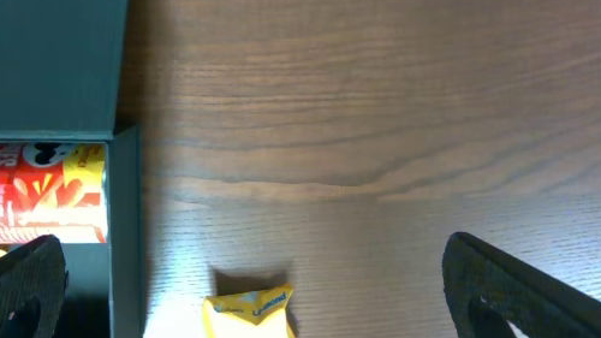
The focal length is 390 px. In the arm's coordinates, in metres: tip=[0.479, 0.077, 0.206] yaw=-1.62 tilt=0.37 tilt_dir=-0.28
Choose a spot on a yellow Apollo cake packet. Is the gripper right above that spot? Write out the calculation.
Yellow Apollo cake packet: at (244, 315)
Going straight down, the gripper lands at: (224, 145)
Gap right in the picture ≈ 0.015 m
Gap up in the picture ≈ -0.127 m
Picture right, in the arm's axes = (cos(yaw), sin(yaw)) = (cos(-1.62), sin(-1.62)) = (-0.049, -0.999)
Picture up, in the arm's axes = (-sin(yaw), cos(yaw)) = (0.999, -0.049)
Move = gap right * picture right + gap up * picture up = 0.015 * (-0.049, -0.999) + (-0.127) * (0.999, -0.049) = (-0.128, -0.009) m
Target = tip + move = (0.479, 0.077) + (-0.128, -0.009) = (0.351, 0.068) m
Length of the move = sqrt((-0.128)^2 + (-0.009)^2) = 0.128 m
Lined up (within 0.02 m)? 0.128 >= 0.02, so no
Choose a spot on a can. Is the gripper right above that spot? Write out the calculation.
Can: at (19, 189)
Going straight down, the gripper lands at: (224, 145)
Gap right in the picture ≈ -0.123 m
Gap up in the picture ≈ -0.017 m
Picture right, in the arm's axes = (cos(yaw), sin(yaw)) = (cos(-1.62), sin(-1.62)) = (-0.049, -0.999)
Picture up, in the arm's axes = (-sin(yaw), cos(yaw)) = (0.999, -0.049)
Move = gap right * picture right + gap up * picture up = -0.123 * (-0.049, -0.999) + (-0.017) * (0.999, -0.049) = (-0.011, 0.124) m
Target = tip + move = (0.479, 0.077) + (-0.011, 0.124) = (0.468, 0.201) m
Length of the move = sqrt((-0.011)^2 + 0.124^2) = 0.124 m
Lined up (within 0.02 m)? 0.124 >= 0.02, so no
